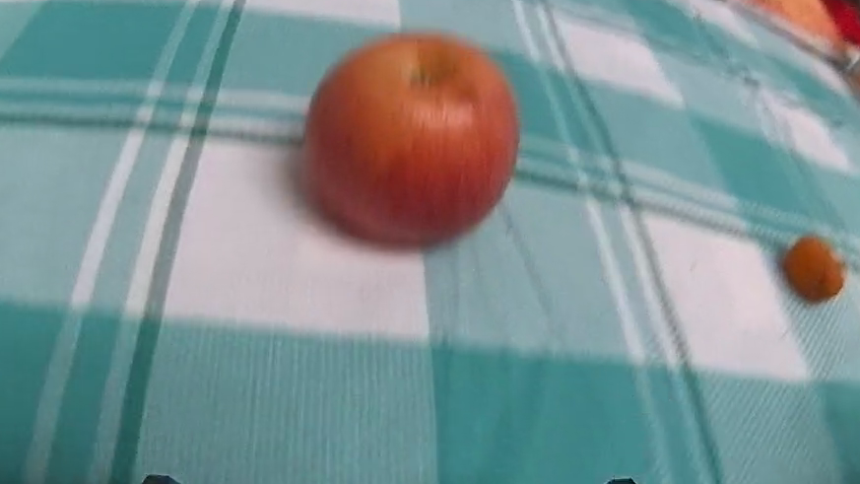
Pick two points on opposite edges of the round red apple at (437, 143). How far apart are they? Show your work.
Physical size ≈ 6.3 cm
Opposite edges: (305, 130), (517, 152)
Size in pixels = √((517 − 305)² + (152 − 130)²) = 213 px
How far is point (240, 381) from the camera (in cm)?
15.7
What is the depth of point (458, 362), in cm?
17.5
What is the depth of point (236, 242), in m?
0.182
